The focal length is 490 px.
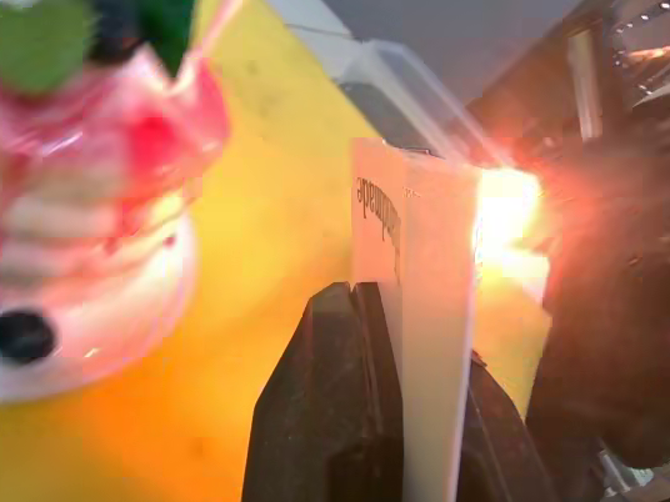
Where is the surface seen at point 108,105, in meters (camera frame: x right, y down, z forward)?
(-0.046, -0.030, 0.099)

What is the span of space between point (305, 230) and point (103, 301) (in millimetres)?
128

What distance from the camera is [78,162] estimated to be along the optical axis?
0.309 ft

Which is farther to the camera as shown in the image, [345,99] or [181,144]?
[345,99]

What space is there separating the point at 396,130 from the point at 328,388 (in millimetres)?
383

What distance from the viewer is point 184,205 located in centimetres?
13.3

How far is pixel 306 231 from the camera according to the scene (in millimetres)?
248

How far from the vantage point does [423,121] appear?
1.368ft

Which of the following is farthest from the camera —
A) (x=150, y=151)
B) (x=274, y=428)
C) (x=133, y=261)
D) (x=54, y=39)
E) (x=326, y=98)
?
(x=326, y=98)

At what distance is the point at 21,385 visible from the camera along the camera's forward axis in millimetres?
109

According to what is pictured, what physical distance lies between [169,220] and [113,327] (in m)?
0.034

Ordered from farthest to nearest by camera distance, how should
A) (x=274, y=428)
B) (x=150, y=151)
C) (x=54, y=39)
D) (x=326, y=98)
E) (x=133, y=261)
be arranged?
(x=326, y=98) → (x=133, y=261) → (x=150, y=151) → (x=54, y=39) → (x=274, y=428)

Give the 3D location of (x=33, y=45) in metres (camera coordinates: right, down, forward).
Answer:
(-0.053, -0.036, 0.084)

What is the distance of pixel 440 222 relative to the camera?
56 mm

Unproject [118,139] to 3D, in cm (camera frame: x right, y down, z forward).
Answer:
(-4.5, -2.3, 10.0)

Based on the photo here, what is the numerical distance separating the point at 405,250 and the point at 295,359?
0.88 inches

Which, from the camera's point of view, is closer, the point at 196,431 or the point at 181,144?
the point at 181,144

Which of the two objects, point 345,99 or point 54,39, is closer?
point 54,39

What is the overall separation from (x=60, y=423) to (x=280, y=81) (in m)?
0.268

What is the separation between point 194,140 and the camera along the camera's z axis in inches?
4.63

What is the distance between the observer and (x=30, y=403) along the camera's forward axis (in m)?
0.120

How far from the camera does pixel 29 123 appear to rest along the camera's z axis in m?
0.089
